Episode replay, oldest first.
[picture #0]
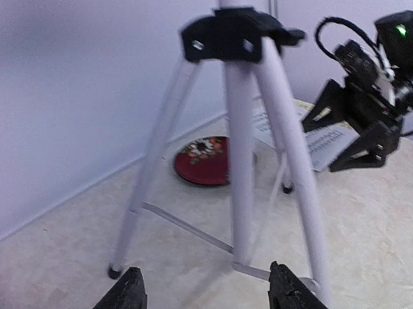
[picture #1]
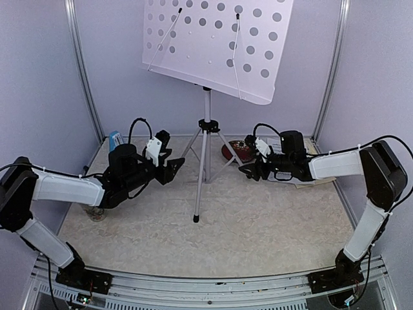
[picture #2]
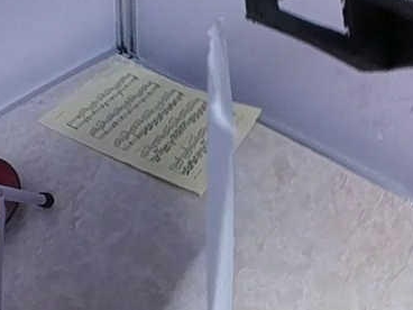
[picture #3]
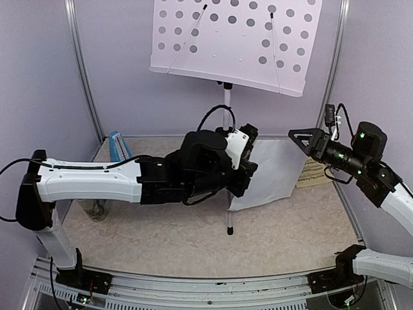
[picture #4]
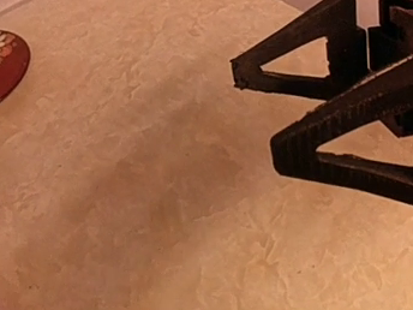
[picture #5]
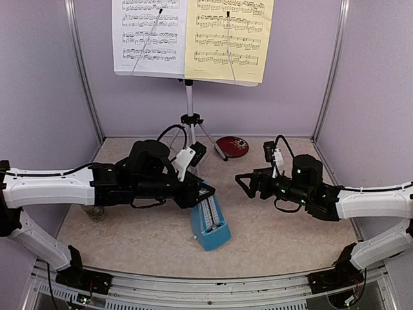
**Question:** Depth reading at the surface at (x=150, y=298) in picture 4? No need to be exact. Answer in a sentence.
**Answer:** The camera's distance to the surface at (x=150, y=298) in picture 4 comes out to 319 mm.

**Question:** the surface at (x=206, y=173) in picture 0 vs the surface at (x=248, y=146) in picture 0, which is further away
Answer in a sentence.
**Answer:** Between the surface at (x=206, y=173) in picture 0 and the surface at (x=248, y=146) in picture 0, the greater distance from the camera belongs to the surface at (x=206, y=173) in picture 0.

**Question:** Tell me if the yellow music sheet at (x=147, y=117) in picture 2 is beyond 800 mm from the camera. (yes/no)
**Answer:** no

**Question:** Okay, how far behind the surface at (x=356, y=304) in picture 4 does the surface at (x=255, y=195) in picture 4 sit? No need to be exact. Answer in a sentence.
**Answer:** The difference in camera distance, the surface at (x=255, y=195) in picture 4 minus the surface at (x=356, y=304) in picture 4, is 63 mm.

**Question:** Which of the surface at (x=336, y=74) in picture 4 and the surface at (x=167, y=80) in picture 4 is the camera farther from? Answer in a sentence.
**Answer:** Seen from the camera, of the surface at (x=336, y=74) in picture 4 and the surface at (x=167, y=80) in picture 4 the further one is the surface at (x=167, y=80) in picture 4.

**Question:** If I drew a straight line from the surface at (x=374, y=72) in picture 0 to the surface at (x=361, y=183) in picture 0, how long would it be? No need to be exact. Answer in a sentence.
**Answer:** The estimated distance from the surface at (x=361, y=183) in picture 0 to the surface at (x=374, y=72) in picture 0 is 272 mm.

